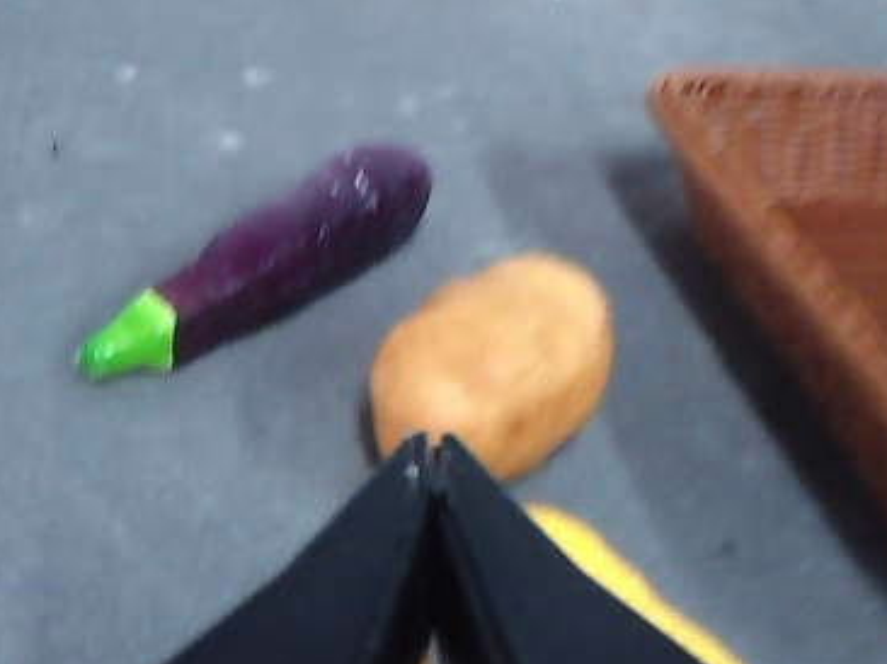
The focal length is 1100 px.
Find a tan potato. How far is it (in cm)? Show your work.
Location: (500, 362)
Edges: (374, 365), (609, 365)
Span in the image = 609 - 374 = 235 px
Real span ≈ 7.5 cm
Distance from the camera = focal length × real span / span in the image = 1100 × 7.5 / 235 = 35.1 cm
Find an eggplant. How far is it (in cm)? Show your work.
Location: (301, 245)
Edges: (228, 229), (285, 314)
Span in the image = √((285 - 228)² + (314 - 229)²) = 102 px
Real span ≈ 3.7 cm
Distance from the camera = focal length × real span / span in the image = 1100 × 3.7 / 102 = 39.9 cm
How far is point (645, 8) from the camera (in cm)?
74.5
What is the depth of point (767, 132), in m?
0.506
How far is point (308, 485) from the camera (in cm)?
34.4
